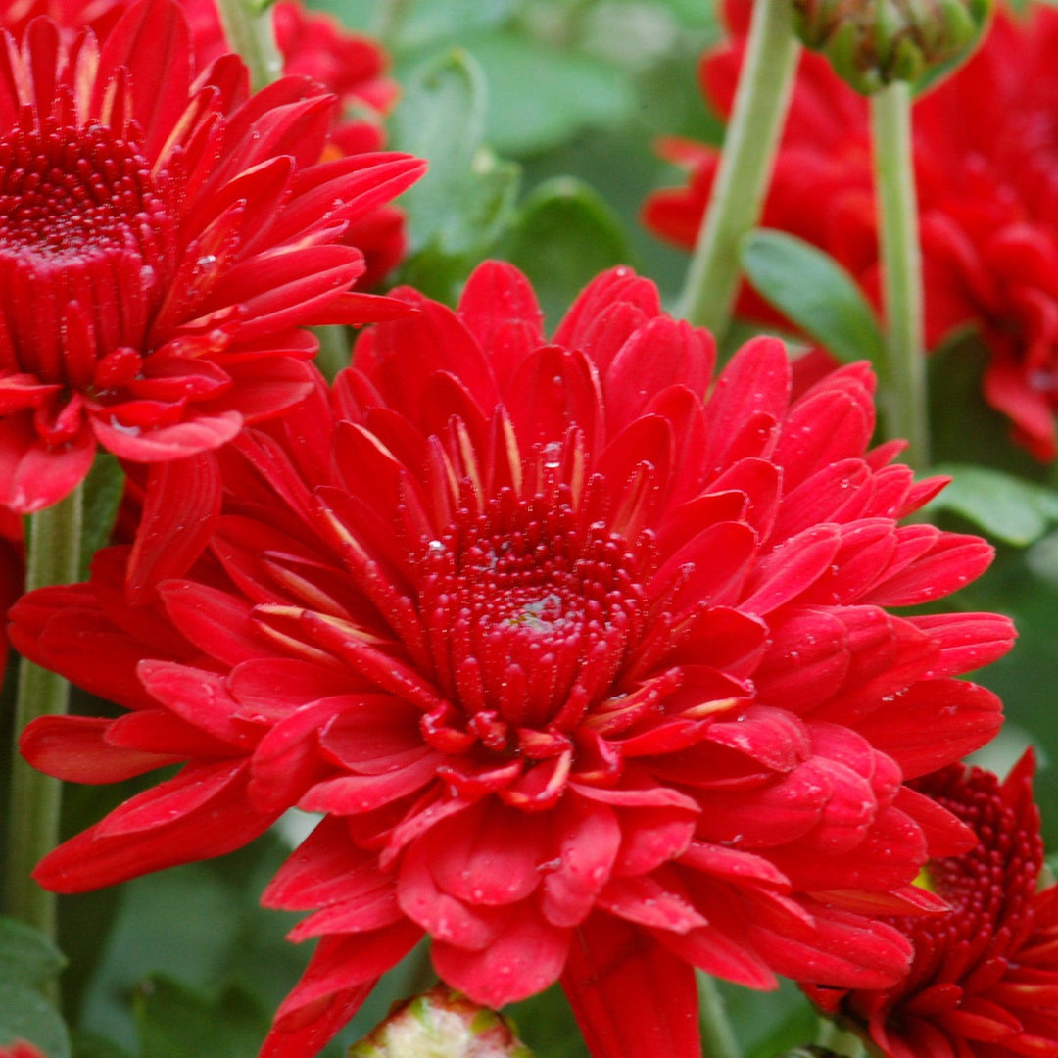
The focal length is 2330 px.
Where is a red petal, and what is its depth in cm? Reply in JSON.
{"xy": [156, 842], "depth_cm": 14.2}
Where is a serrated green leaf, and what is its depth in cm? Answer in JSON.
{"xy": [814, 294], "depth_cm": 19.1}
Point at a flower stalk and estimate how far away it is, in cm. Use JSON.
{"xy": [899, 272], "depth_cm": 18.7}
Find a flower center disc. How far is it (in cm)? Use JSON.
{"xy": [529, 610], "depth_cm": 15.1}
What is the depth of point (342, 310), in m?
0.142
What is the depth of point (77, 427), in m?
0.136
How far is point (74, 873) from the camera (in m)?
0.142
